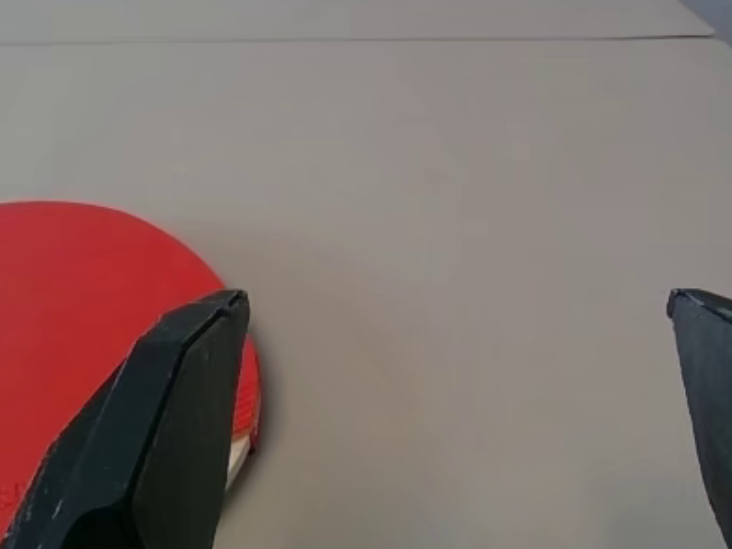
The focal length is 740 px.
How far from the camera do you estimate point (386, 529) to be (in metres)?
0.18

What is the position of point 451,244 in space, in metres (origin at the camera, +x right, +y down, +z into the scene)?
(0.032, -0.011, 0.268)

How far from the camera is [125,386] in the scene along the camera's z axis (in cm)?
9.2

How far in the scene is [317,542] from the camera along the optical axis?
0.18 m

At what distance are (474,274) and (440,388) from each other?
0.05 metres

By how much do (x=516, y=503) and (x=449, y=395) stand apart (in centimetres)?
3.9

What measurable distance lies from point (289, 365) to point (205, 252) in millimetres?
65

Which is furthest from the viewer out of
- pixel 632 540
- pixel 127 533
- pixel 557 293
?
pixel 557 293

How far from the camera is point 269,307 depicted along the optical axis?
24.2 cm

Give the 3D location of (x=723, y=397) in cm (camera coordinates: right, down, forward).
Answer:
(5.1, 1.8, 10.3)

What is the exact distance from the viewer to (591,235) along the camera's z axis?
10.75 inches

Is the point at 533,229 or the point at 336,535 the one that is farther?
the point at 533,229

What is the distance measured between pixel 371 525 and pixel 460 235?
0.407 feet

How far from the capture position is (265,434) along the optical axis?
20.3 cm

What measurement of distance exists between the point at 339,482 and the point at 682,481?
9.1 cm

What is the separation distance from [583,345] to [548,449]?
0.04 meters

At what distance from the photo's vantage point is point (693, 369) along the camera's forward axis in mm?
114

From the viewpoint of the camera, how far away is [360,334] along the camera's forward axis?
23.3 cm

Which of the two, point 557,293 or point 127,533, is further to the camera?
point 557,293

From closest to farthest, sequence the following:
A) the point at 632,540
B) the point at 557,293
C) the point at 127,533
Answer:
the point at 127,533, the point at 632,540, the point at 557,293

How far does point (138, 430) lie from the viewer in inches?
3.34

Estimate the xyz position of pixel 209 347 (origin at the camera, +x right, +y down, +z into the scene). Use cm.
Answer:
(-2.2, 1.0, 10.6)

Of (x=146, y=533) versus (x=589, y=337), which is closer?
(x=146, y=533)
